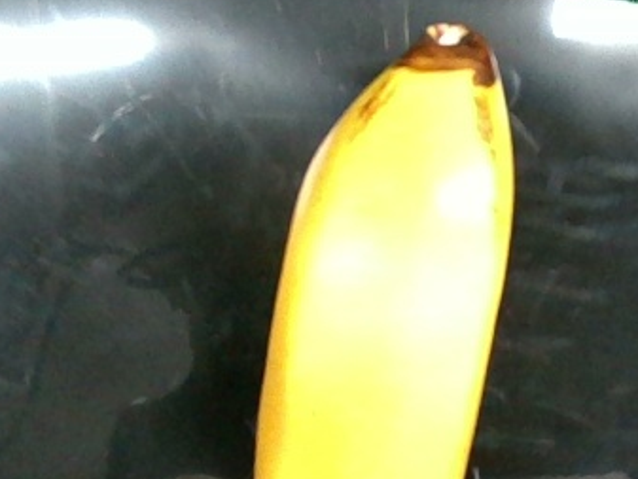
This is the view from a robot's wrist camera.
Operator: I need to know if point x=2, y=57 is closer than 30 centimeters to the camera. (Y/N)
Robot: Y
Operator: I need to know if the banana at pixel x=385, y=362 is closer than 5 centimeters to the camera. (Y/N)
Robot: N
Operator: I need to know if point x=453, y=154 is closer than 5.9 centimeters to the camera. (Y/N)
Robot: N
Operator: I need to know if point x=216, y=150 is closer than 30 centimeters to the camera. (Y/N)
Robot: Y
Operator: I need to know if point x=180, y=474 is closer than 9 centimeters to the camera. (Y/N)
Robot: N
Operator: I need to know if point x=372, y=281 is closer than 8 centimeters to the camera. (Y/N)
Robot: N
